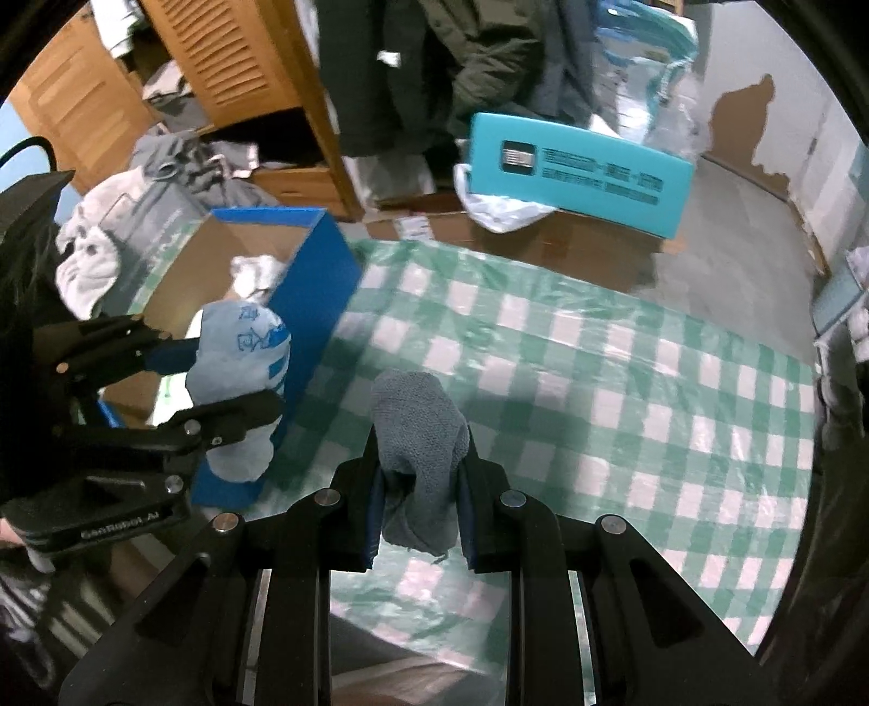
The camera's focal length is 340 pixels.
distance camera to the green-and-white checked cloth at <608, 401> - 28.7 centimetres.
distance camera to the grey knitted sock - 9.5 centimetres.
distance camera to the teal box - 40.4 centimetres.
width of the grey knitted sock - 2.3 centimetres.
